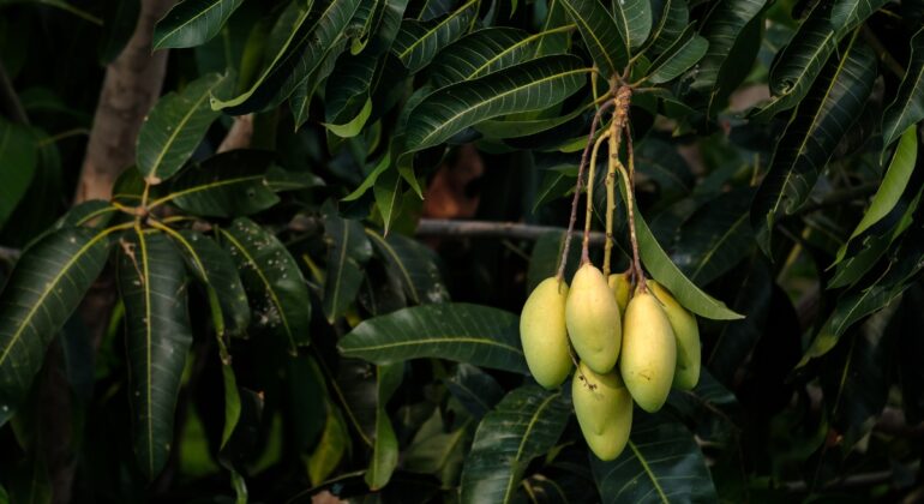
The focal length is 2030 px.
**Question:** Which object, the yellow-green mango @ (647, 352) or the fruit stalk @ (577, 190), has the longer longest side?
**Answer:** fruit stalk

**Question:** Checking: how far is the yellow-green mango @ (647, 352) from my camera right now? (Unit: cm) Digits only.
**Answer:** 155

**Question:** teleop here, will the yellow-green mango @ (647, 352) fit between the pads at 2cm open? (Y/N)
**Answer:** N

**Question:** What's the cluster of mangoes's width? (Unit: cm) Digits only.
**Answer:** 13

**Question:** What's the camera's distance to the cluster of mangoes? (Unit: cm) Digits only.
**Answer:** 156

